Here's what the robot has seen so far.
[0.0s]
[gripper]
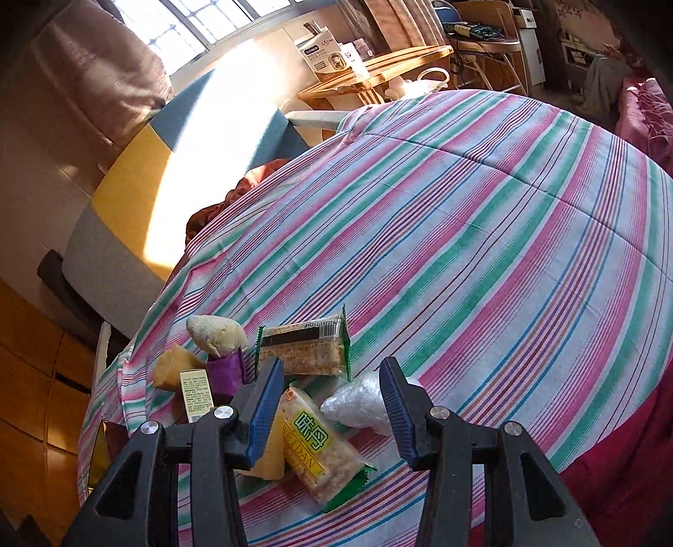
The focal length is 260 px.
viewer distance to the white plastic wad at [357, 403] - 15.5 centimetres
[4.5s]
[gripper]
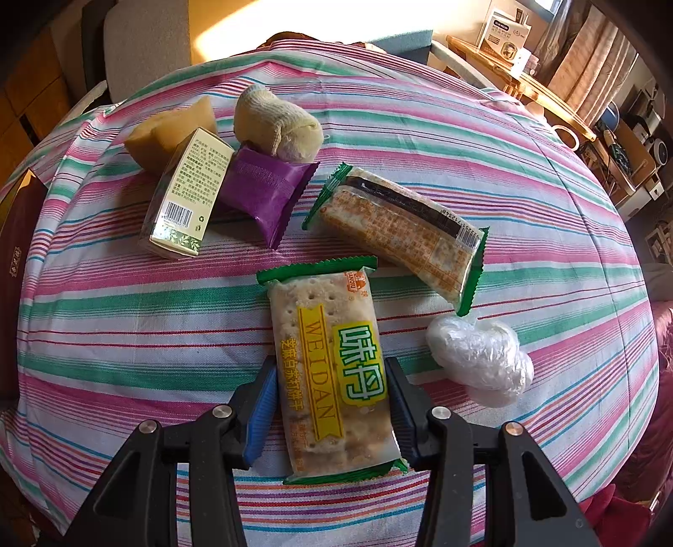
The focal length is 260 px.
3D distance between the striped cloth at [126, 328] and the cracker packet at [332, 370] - 12.5 centimetres
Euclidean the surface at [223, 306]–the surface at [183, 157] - 8.6 centimetres
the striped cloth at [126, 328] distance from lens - 11.9 centimetres
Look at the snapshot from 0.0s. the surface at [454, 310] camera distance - 18.7 centimetres
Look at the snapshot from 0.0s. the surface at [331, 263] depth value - 28.1 centimetres
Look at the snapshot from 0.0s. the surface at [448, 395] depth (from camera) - 15.6 centimetres
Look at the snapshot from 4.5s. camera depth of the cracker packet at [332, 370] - 10.4 centimetres
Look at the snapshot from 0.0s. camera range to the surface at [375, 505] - 13.4 centimetres
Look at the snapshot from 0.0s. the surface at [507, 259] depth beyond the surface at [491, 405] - 4.4 centimetres
